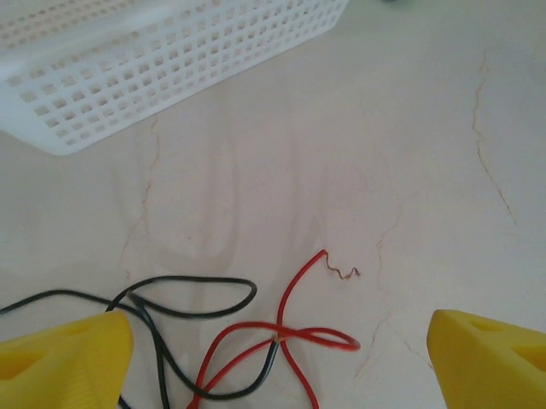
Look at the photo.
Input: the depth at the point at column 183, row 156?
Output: About 25.1 cm.
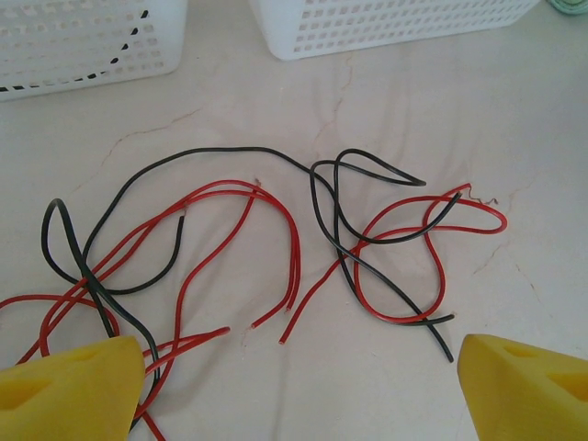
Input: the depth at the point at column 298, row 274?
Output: About 24.8 cm.
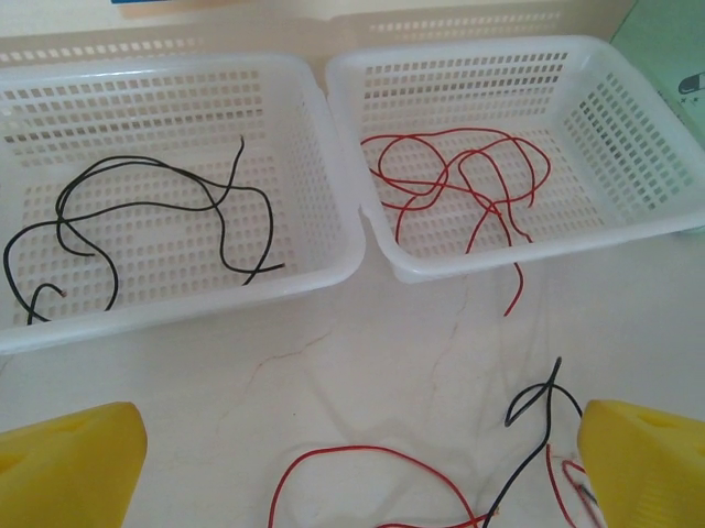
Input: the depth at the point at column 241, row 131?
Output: About 47.8 cm.
